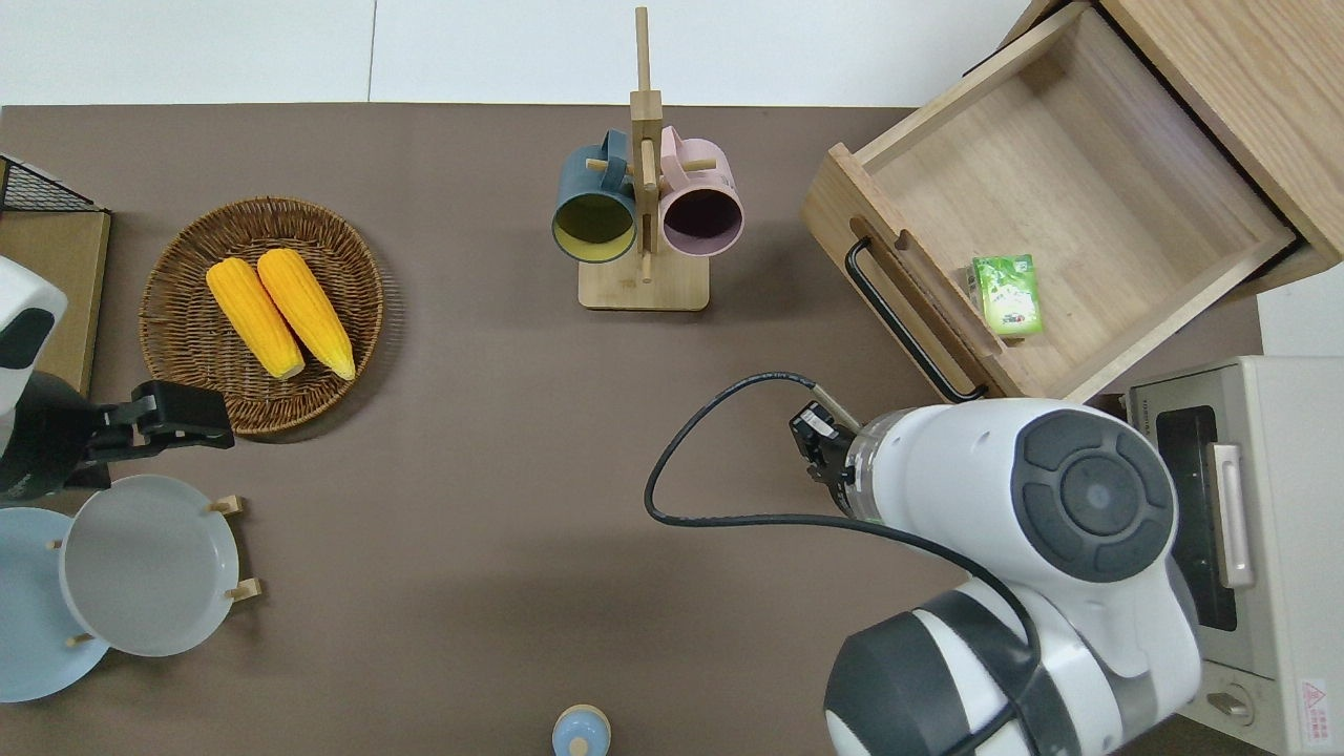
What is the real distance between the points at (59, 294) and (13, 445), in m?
0.080
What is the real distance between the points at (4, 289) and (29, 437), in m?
0.078
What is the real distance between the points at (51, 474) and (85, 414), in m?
0.035
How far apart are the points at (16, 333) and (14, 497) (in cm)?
10.2
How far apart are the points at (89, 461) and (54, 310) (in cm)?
11.6
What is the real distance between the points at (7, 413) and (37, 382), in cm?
4.2
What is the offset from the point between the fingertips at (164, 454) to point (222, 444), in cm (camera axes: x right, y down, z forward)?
4.9, -0.8, -1.2
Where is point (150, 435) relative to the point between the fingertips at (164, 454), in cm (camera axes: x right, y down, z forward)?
3.3, -1.8, -6.0
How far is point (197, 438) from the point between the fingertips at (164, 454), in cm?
7.2
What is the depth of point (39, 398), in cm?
37.9
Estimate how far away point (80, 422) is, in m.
0.401
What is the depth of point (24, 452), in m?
0.368
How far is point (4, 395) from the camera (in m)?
0.343
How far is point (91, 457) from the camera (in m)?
0.428
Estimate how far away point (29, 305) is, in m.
0.343
